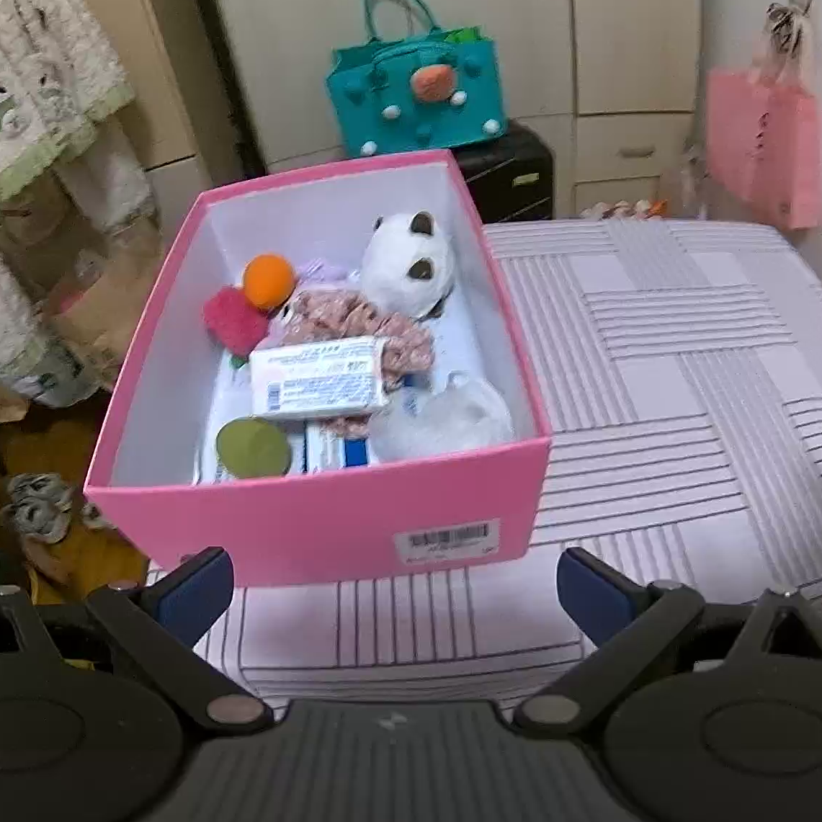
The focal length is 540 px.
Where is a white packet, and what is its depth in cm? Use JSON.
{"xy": [319, 380], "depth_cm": 30.5}
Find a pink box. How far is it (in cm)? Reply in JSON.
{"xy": [312, 521], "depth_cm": 23.2}
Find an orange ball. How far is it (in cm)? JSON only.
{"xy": [270, 279], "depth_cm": 37.8}
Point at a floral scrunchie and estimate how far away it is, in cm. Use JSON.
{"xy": [362, 326], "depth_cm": 33.4}
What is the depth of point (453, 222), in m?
0.385
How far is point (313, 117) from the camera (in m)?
0.969
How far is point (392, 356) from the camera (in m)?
0.317
